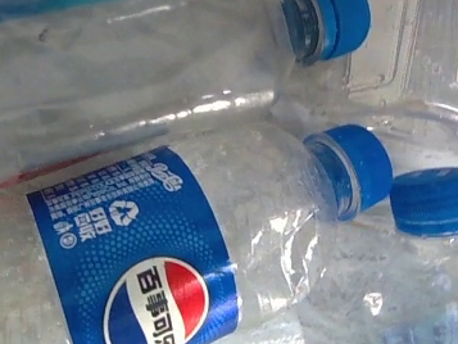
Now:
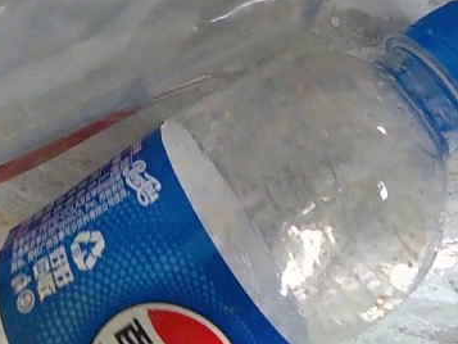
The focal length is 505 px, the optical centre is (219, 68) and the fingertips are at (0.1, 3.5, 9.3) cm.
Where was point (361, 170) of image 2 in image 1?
[297, 205]
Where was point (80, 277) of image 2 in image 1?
[117, 230]
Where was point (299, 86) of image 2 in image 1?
[267, 146]
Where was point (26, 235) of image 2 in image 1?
[57, 197]
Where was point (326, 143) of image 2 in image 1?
[280, 183]
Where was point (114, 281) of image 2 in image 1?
[144, 237]
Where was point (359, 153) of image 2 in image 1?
[297, 195]
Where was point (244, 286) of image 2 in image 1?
[231, 259]
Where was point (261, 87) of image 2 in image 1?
[239, 139]
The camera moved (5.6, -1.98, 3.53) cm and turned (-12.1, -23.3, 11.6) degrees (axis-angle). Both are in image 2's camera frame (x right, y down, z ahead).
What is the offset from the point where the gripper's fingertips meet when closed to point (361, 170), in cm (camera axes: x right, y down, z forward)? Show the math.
Match in image 1: (297, 205)
Lens distortion: small
With the camera's turn undone = (297, 205) rotated by (12.1, 23.3, -11.6) degrees = (548, 64)
Disparity in x = 548 - 361 = 187 px
Pixels from centre = 548 - 219 = 329 px
Depth = (focal length * move right - pixels from centre * move ahead) / disparity = (505 * 5.6 - 329 * 3.53) / 187 = (2828 - 1161.37) / 187 = 1666.63 / 187 = 8.9 cm
Right of the camera = (x - centre x) * depth / focal length = (361 - 219) * 8.9 / 505 = 2.5 cm
Down from the camera = (y - centre y) * depth / focal length = (170 - 68) * 8.9 / 505 = 1.8 cm
Offset = (right, down, depth) - fingertips = (2.5, 1.8, 8.9) - (0.1, 3.5, 9.3) = (2.4, -1.7, -0.4) cm
Between the fingers? maybe
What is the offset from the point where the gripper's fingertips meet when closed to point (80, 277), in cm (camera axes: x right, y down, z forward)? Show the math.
Match in image 1: (117, 230)
Lens distortion: small
With the camera's turn undone = (117, 230) rotated by (12.1, 23.3, -11.6) degrees = (348, 115)
Disparity in x = 348 - 80 = 268 px
Pixels from centre = 348 - 219 = 129 px
Depth = (focal length * move right - pixels from centre * move ahead) / disparity = (505 * 5.6 - 129 * 3.53) / 268 = (2828 - 455.37) / 268 = 2372.63 / 268 = 8.9 cm
Right of the camera = (x - centre x) * depth / focal length = (80 - 219) * 8.9 / 505 = -2.4 cm
Down from the camera = (y - centre y) * depth / focal length = (277 - 68) * 8.9 / 505 = 3.7 cm
Offset = (right, down, depth) - fingertips = (-2.4, 3.7, 8.9) - (0.1, 3.5, 9.3) = (-2.5, 0.2, -0.4) cm
Between the fingers? maybe
